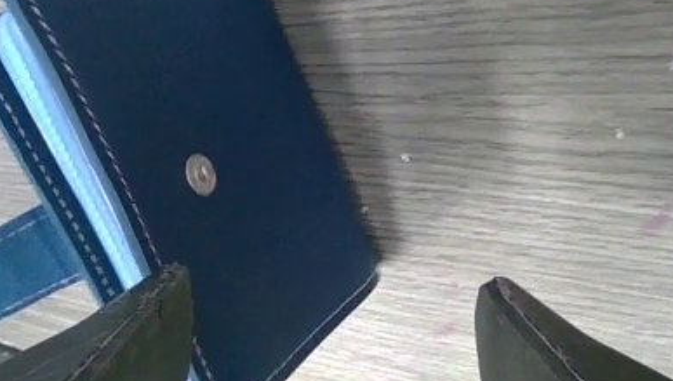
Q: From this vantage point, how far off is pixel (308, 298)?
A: Approximately 19.3cm.
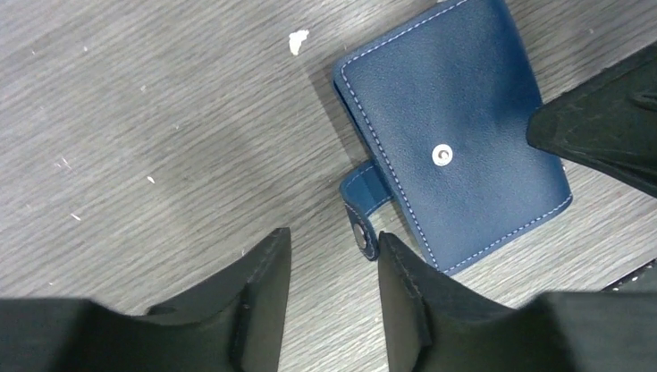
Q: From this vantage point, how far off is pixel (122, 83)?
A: Approximately 15.2cm.
